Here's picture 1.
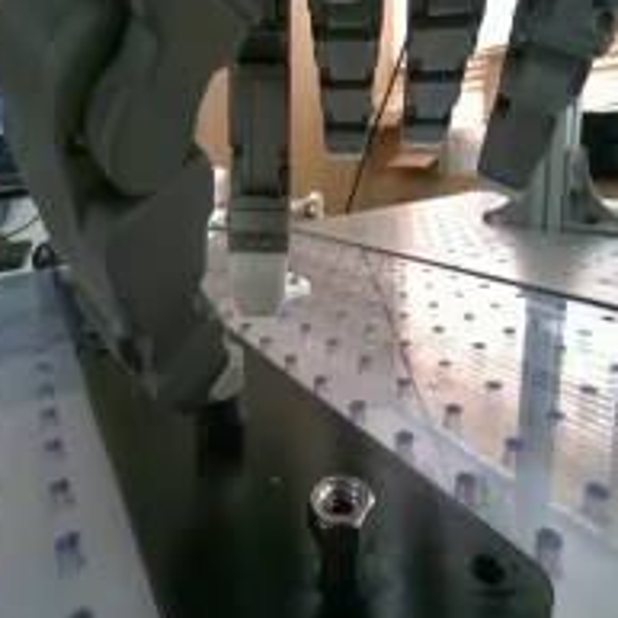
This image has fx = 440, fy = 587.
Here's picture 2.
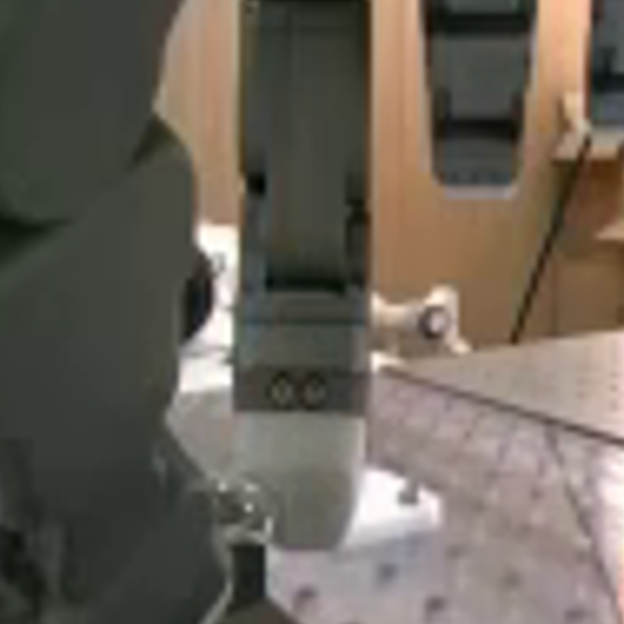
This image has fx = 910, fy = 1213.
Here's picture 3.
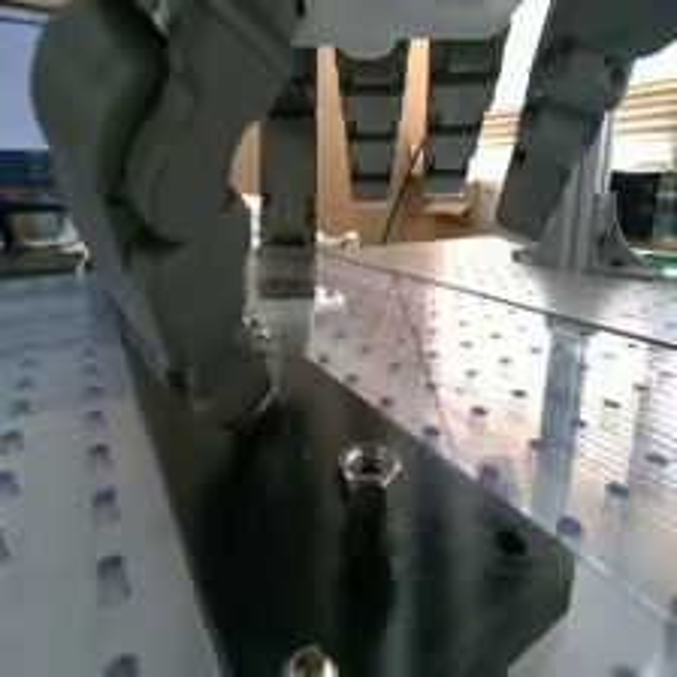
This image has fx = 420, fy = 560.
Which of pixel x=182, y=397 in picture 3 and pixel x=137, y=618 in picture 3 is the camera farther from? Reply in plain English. Pixel x=182, y=397 in picture 3 lies farther out.
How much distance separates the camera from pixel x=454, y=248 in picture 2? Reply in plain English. Depth: 329.3 centimetres.
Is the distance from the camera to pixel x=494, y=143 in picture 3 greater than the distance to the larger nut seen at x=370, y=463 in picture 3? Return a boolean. true
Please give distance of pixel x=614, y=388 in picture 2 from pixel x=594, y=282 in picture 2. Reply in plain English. About 305.0 centimetres.
